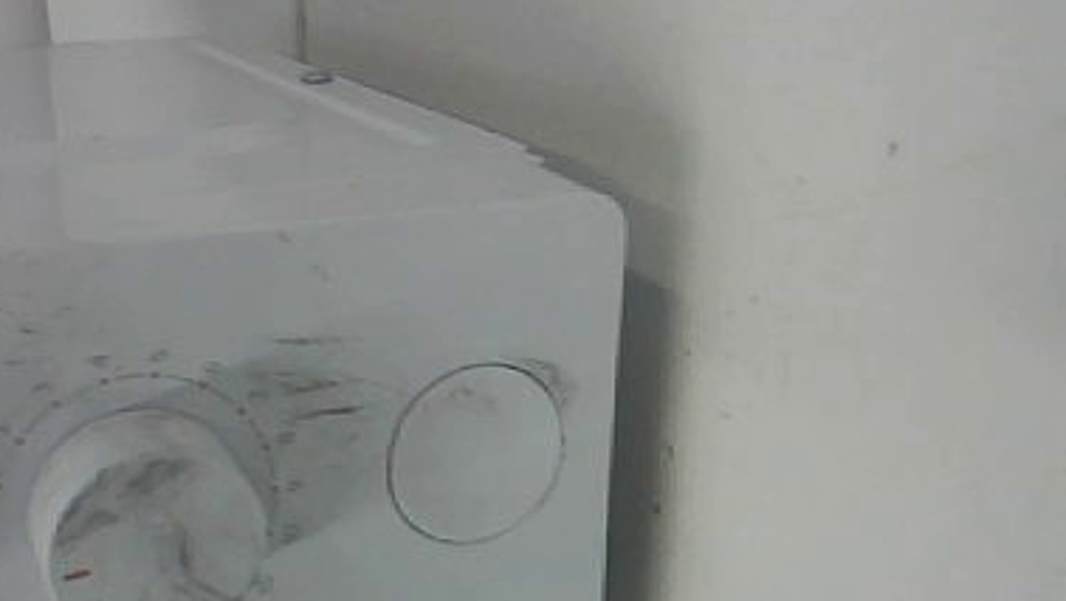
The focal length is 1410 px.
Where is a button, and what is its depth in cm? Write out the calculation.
Location: (478, 452)
Opposite edges: (475, 365), (475, 543)
Size in pixels = 543 - 365 = 178 px
Real size ~ 3.5 cm
Distance from the camera = focal length * real size / size in pixels = 1410 * 3.5 / 178 = 27.7 cm
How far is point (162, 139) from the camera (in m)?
0.300
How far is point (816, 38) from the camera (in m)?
0.225
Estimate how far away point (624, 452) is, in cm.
30.3
